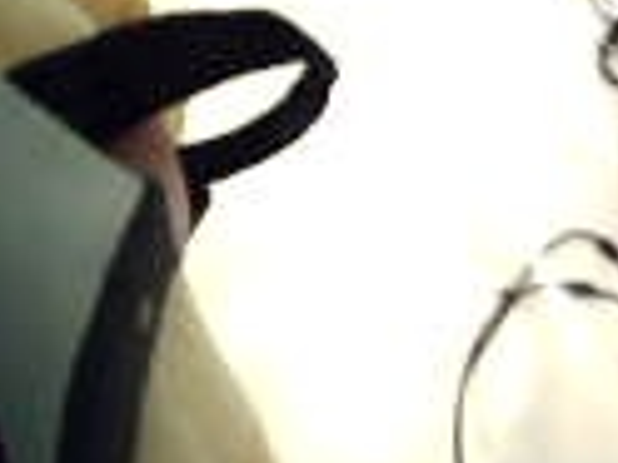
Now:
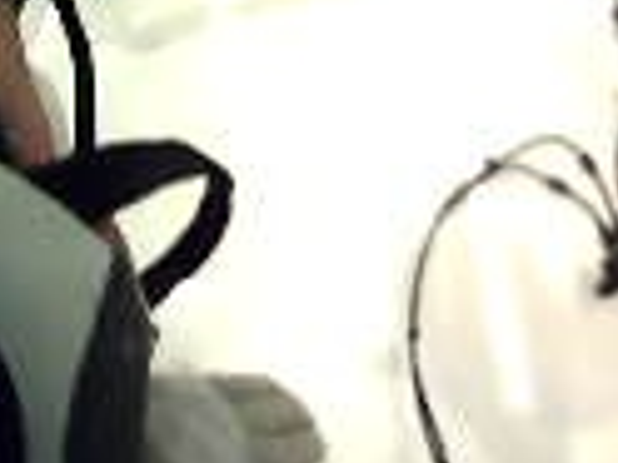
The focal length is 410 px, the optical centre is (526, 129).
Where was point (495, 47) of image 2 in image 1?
[465, 141]
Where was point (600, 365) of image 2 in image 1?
out of view
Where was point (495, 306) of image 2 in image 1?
[531, 423]
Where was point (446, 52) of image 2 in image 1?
[408, 171]
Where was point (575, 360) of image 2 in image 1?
out of view
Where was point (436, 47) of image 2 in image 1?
[395, 168]
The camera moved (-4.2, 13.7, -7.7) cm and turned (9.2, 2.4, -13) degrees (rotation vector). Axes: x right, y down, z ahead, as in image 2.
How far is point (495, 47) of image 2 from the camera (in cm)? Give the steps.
In image 1: (465, 141)
Lens distortion: small
Corrected for the turn = (465, 141) rotated by (-9.2, -2.4, 13) degrees = (438, 191)
Disparity in y = 191 − 47 = 144 px
Pixels from centre = 191 − 129 = 62 px
Depth = (focal length × move down − pixels from centre × move ahead) ÷ disparity = (410 × 13.7 − 62 × (-7.7)) ÷ 144 = (5617 − (-477.4)) ÷ 144 = 6094.4 ÷ 144 = 42.3 cm
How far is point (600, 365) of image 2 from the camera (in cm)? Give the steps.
In image 1: out of view, so can't triangulate
Estimated depth ≈ 32.8 cm
